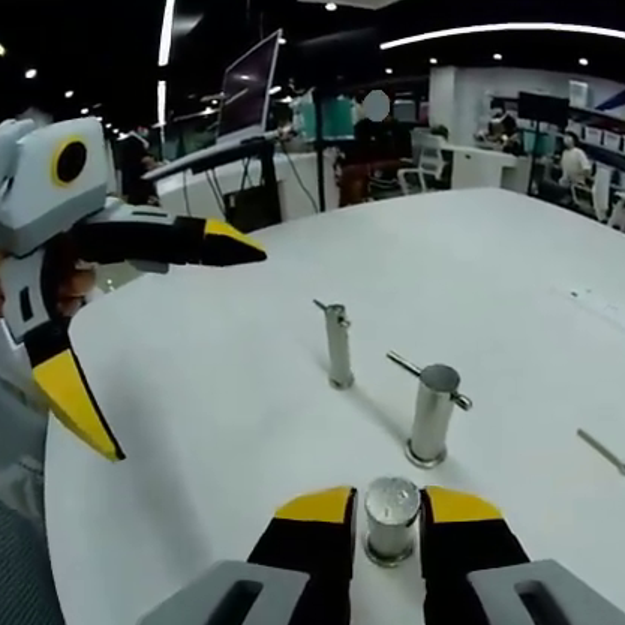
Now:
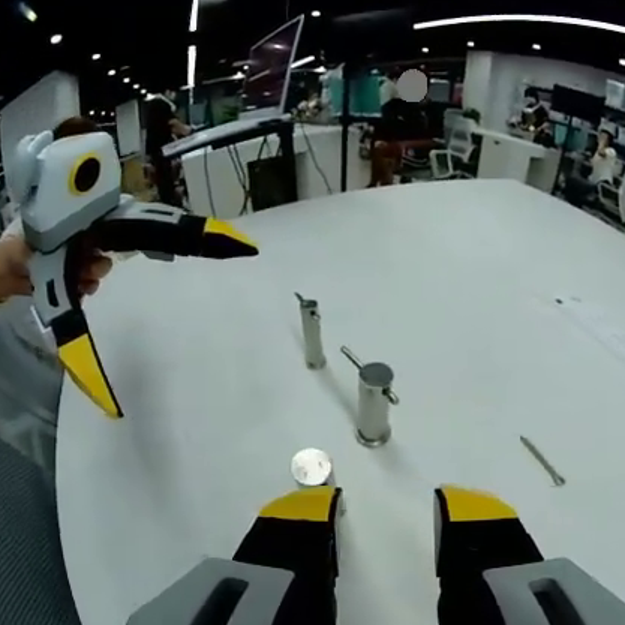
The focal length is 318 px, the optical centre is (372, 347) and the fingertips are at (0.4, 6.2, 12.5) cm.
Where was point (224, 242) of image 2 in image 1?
[227, 245]
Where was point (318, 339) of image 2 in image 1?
[346, 351]
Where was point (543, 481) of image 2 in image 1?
[607, 472]
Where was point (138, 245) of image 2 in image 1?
[127, 253]
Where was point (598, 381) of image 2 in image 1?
out of view
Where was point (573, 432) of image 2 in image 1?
[623, 418]
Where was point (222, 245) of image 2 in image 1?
[225, 250]
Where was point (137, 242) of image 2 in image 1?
[126, 250]
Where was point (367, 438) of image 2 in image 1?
[423, 458]
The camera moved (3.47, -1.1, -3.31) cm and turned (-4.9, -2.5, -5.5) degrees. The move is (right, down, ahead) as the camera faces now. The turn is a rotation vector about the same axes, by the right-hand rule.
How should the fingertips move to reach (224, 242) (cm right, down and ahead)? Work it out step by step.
Same point in image 1: (227, 245)
Lens distortion: noticeable, but triangulation still works here
With the camera's turn undone = (227, 245) rotated by (4.9, 2.5, 5.5) degrees = (251, 203)
Parallax in y = 203 - 242 = -39 px
Pixels from centre = 203 - 347 = -144 px
Depth = (focal length × move down - pixels from centre × move ahead) / parallax = (318 × (-1.1) - (-144) × (-3.31)) / (-39) = (-349.8 - 476.64) / (-39) = -826.44 / (-39) = 21.2 cm
Right of the camera ≈ -11.2 cm
Down from the camera ≈ -8.0 cm
Offset = (right, down, depth) - fingertips = (-11.2, -8.0, 21.2) - (0.4, 6.2, 12.5) = (-11.6, -14.2, 8.7) cm
Would closing now pinch that exact spot? no
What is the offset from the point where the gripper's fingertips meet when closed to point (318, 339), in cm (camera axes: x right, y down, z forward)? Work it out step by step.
Same point in image 1: (346, 351)
Lens distortion: small
With the camera's turn undone = (346, 351) rotated by (4.9, 2.5, 5.5) degrees = (361, 322)
Parallax in x = 361 - 318 = 43 px
Pixels from centre = 361 - 372 = -11 px
Depth = (focal length × move right - pixels from centre × move ahead) / parallax = (318 × 3.47 - (-11) × (-3.31)) / 43 = (1103.46 - 36.41) / 43 = 1067.05 / 43 = 24.8 cm
Right of the camera = (x - centre x) × depth / focal length = (318 - 372) × 24.8 / 318 = -4.2 cm
Down from the camera = (y - centre y) × depth / focal length = (339 - 347) × 24.8 / 318 = -0.6 cm
Offset = (right, down, depth) - fingertips = (-4.2, -0.6, 24.8) - (0.4, 6.2, 12.5) = (-4.6, -6.8, 12.3) cm
Would closing now pinch that exact spot? no
